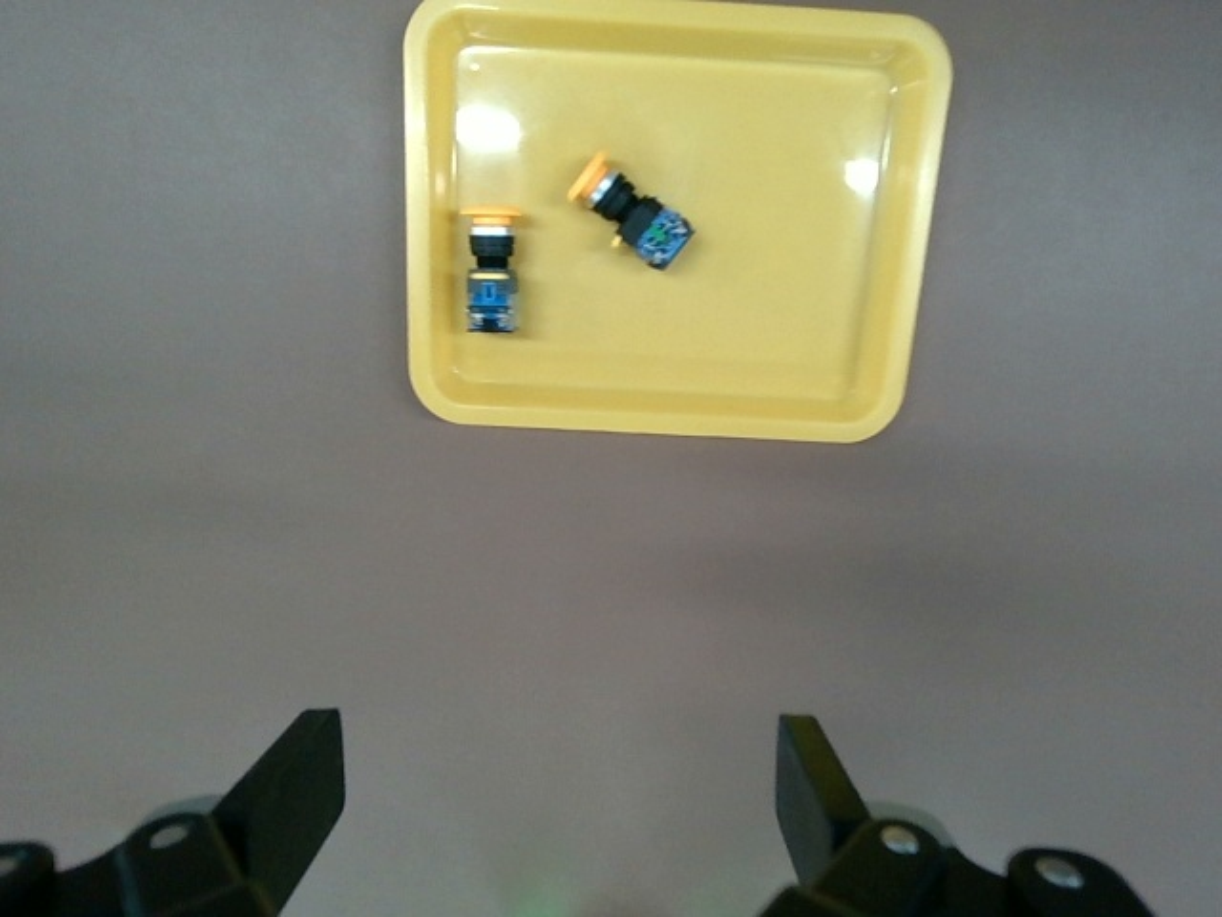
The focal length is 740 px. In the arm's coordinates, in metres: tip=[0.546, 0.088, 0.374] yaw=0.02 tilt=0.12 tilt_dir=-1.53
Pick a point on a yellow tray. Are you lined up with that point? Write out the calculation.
Yellow tray: pixel (783, 125)
Going straight down, the gripper lands at: (593, 426)
Offset right in the image ~ 0.127 m
Offset up in the image ~ 0.195 m
Image right, in the arm's axes = (cos(yaw), sin(yaw)) = (cos(0.02), sin(0.02)) = (1.000, 0.020)
Image up, in the arm's axes = (-sin(yaw), cos(yaw)) = (-0.020, 1.000)
Move = offset right * image right + offset up * image up = 0.127 * (1.000, 0.020) + 0.195 * (-0.020, 1.000) = (0.123, 0.198) m
Goal = tip + move = (0.546, 0.088) + (0.123, 0.198) = (0.669, 0.286) m
Length of the move = sqrt(0.123**2 + 0.198**2) = 0.233 m
Lined up (within 0.02 m)? 0.233 >= 0.02, so no
